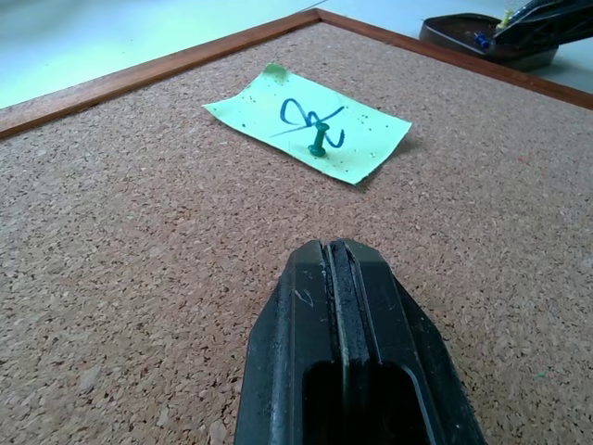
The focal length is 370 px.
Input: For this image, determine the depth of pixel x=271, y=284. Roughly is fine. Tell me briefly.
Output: Looks like 4 in.
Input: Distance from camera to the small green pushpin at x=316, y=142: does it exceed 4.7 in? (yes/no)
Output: yes
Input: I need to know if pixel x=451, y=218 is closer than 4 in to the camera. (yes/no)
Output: no
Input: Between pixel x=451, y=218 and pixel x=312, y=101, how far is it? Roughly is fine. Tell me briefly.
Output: 4 in
